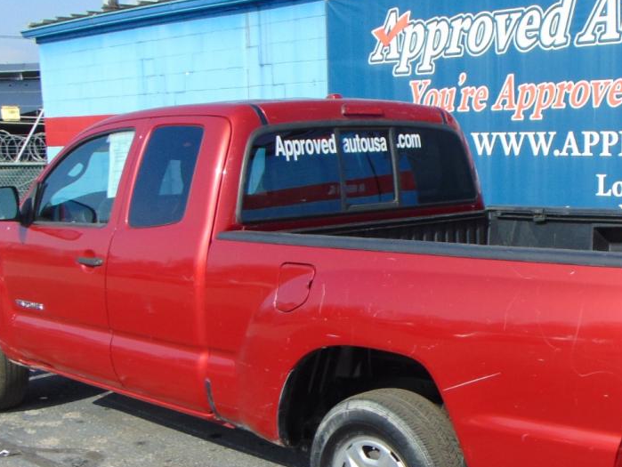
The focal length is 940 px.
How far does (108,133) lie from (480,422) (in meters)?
2.92

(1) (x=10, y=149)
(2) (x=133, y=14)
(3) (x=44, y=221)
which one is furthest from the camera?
(1) (x=10, y=149)

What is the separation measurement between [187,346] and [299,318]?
872 mm

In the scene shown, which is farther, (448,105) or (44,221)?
(448,105)

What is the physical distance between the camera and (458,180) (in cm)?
546

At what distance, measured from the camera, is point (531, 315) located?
2982 millimetres

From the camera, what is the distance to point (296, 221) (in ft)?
15.1

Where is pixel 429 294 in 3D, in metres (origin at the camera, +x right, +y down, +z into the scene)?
(0.42, 0.22, 3.32)

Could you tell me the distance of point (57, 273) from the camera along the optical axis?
212 inches

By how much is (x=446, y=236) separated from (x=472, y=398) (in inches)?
84.3

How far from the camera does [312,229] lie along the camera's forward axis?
15.3 ft

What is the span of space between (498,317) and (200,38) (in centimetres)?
1057

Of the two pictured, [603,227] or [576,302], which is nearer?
[576,302]

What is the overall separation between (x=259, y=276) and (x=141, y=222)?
1.00 metres

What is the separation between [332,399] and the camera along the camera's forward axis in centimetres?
420

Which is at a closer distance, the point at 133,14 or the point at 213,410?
the point at 213,410

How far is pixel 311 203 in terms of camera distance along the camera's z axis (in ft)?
15.4

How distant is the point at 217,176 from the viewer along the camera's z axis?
4.42m

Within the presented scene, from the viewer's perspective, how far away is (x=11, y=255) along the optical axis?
5.83 metres

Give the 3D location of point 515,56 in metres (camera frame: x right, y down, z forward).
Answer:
(2.00, -1.73, 9.20)

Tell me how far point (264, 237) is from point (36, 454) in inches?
93.4

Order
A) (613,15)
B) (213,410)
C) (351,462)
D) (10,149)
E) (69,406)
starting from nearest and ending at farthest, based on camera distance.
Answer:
(351,462)
(213,410)
(69,406)
(613,15)
(10,149)

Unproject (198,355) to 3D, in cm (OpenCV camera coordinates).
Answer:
(-52, 57, 445)
